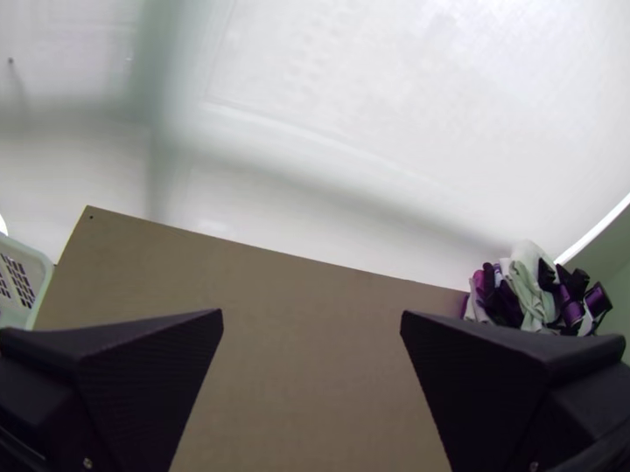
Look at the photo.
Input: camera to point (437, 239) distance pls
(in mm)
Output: approx. 730 mm
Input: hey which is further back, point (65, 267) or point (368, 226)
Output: point (368, 226)
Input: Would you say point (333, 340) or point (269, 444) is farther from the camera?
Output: point (333, 340)
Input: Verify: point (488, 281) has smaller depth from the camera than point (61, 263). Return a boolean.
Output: false
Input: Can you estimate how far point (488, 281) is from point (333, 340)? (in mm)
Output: approx. 412 mm
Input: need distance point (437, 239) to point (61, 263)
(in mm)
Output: approx. 823 mm
